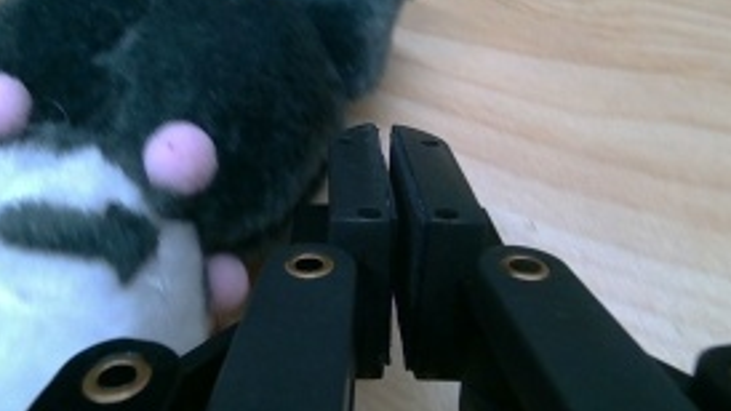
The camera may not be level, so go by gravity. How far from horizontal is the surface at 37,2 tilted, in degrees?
7 deg
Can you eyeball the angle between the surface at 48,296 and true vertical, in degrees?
63 deg
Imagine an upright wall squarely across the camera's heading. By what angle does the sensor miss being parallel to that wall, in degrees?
63 deg
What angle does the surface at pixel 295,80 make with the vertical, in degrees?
40 deg
